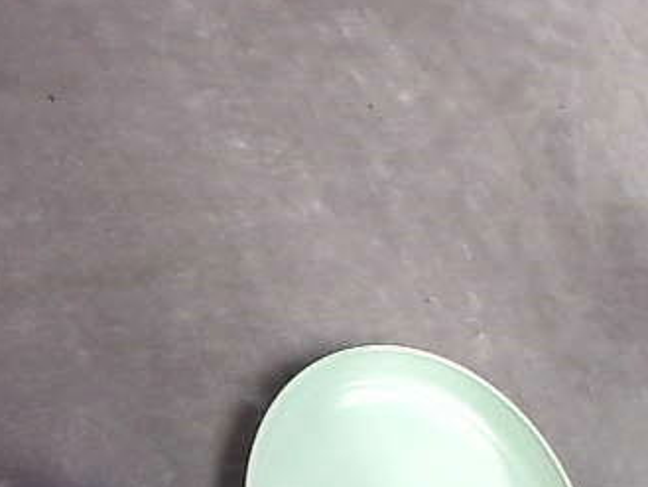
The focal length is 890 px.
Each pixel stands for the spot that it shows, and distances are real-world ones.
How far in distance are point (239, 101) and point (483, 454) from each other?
26.8 centimetres

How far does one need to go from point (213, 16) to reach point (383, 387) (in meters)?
0.29

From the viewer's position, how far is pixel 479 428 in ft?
1.64

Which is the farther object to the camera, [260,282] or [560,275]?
[560,275]

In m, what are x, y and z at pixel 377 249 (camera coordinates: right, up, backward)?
(0.033, -0.004, -0.565)

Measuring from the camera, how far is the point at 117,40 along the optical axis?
56.6 centimetres

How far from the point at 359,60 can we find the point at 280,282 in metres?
0.24

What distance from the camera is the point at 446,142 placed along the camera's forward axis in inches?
26.39

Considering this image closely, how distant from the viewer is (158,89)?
55.7 cm

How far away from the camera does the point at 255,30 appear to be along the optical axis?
2.092 ft

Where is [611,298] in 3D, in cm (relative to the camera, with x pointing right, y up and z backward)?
(21.8, -4.1, -65.8)

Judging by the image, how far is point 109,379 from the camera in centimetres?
42.5

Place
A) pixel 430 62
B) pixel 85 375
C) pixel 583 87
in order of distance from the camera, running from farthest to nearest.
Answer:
1. pixel 583 87
2. pixel 430 62
3. pixel 85 375

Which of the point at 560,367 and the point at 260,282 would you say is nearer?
the point at 260,282

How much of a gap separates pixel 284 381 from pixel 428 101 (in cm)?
30.4

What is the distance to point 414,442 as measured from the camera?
1.561 feet

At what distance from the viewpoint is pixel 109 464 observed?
1.311ft

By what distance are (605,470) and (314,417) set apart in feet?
0.70

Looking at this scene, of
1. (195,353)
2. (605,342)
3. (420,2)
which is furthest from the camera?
(420,2)

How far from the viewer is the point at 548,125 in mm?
762

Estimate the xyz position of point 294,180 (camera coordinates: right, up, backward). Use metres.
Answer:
(-0.018, 0.039, -0.567)

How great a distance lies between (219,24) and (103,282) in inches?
9.36

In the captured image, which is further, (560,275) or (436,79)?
(436,79)
